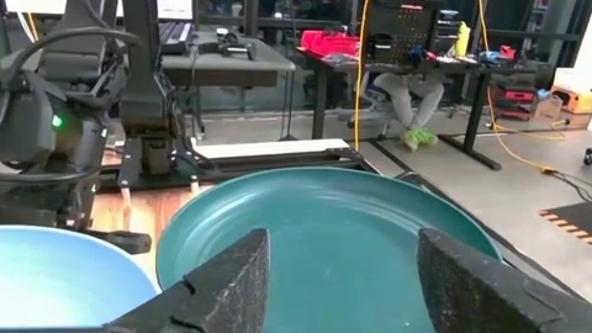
In the comparison between the surface at [31, 202] and the surface at [564, 159], the closer to the camera is the surface at [31, 202].
In the comparison between the surface at [507, 157] and the surface at [427, 244], the closer to the camera is the surface at [427, 244].
In the comparison between the surface at [271, 190] and the surface at [176, 109], the closer to the camera is the surface at [271, 190].
Looking through the camera, the surface at [385, 156] is about 330 centimeters away.
The actual distance between the surface at [507, 157] and the surface at [176, 109] is close to 350 centimeters.
A straight line from the surface at [31, 202] to the surface at [427, 244] would be 35 centimeters long.
